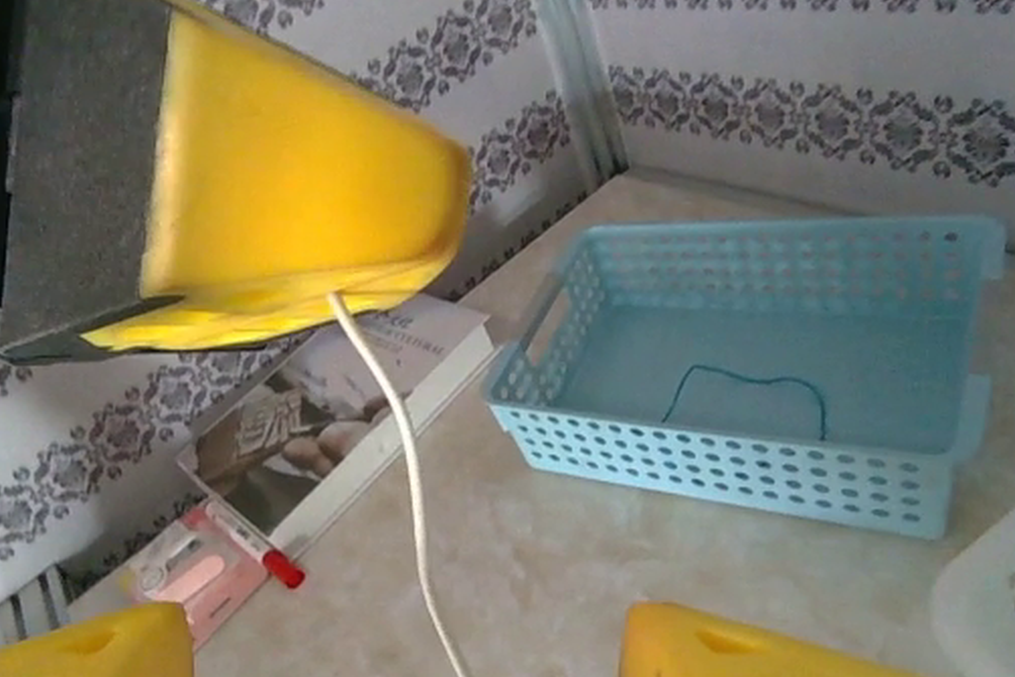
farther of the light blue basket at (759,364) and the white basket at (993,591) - the light blue basket
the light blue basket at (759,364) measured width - 29.7 cm
